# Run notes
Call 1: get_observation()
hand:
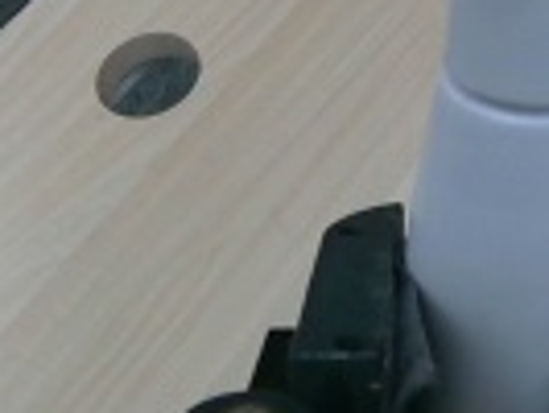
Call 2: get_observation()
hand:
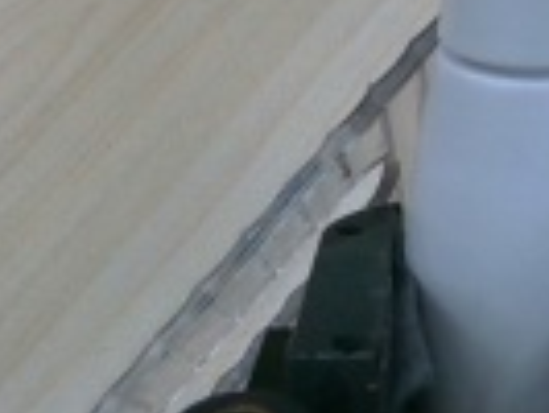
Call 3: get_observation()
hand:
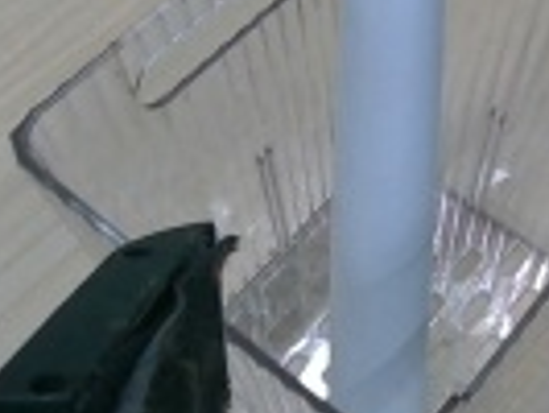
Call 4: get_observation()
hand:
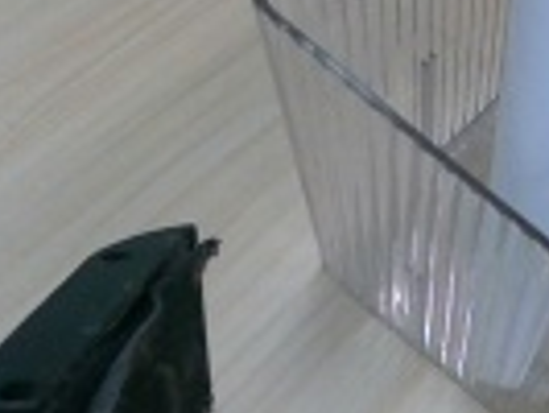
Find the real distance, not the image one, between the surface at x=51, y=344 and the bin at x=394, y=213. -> My estimate is 121 millimetres.
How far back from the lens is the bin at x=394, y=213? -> Estimated at 191 millimetres.
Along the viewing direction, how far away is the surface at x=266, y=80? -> It's 312 millimetres away.
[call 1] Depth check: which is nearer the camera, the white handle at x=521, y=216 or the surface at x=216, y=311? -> It looks like the white handle at x=521, y=216 is nearer.
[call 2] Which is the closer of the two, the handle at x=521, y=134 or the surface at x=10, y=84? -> The handle at x=521, y=134 is closer to the camera.
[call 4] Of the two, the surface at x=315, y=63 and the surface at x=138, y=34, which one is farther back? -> That's the surface at x=138, y=34.
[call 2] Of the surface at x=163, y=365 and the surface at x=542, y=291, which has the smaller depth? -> Pretty sure it's the surface at x=542, y=291.
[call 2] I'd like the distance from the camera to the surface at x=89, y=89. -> The camera is 226 millimetres from the surface at x=89, y=89.
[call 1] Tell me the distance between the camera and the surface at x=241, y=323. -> Estimated at 361 millimetres.
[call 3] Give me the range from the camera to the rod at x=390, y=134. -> I'd say 198 millimetres.
